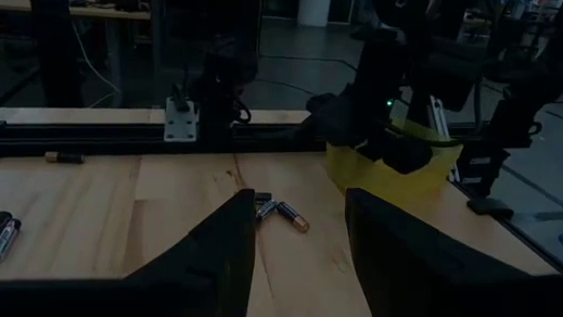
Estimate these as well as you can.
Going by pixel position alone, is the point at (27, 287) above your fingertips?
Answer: No.
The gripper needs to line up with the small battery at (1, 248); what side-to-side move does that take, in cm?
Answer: Probably 27 cm to the left.
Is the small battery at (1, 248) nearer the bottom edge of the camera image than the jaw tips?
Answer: Yes.
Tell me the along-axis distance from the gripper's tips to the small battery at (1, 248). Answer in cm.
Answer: 18 cm ahead.
